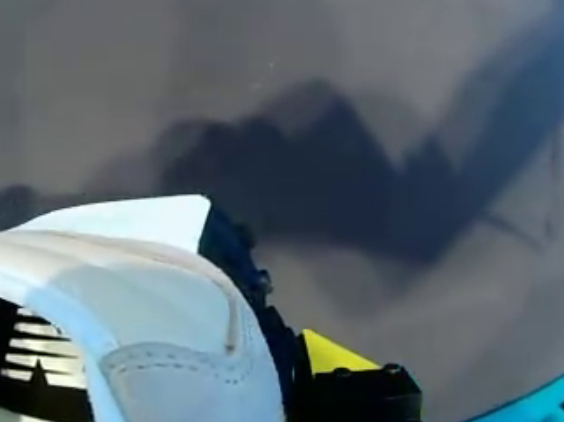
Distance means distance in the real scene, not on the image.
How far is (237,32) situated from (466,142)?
208 mm

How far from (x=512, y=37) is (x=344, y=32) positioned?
7.05 inches

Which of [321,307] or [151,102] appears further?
[321,307]

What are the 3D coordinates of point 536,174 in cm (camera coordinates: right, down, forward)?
(24.7, -3.2, 29.6)

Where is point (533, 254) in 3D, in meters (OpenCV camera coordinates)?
(0.248, 0.047, 0.304)

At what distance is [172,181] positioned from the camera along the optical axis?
10.26 inches

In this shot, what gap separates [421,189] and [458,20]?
0.160 meters

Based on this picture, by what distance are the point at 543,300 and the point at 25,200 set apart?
0.498 metres

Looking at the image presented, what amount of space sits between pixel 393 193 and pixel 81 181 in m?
0.241

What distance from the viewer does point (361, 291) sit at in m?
0.285

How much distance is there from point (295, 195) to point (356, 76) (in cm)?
10.4

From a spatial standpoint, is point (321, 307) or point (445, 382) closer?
point (321, 307)

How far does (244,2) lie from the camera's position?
0.828 feet

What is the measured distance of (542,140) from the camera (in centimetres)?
29.4

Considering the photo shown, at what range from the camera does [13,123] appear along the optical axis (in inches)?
9.46

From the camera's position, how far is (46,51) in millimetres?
237

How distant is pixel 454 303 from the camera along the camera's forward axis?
0.297 m

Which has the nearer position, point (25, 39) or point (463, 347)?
point (25, 39)

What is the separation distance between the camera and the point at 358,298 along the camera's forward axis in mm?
285

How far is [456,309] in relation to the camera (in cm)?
29.8

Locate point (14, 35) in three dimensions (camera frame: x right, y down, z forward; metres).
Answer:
(-0.230, -0.148, 0.231)
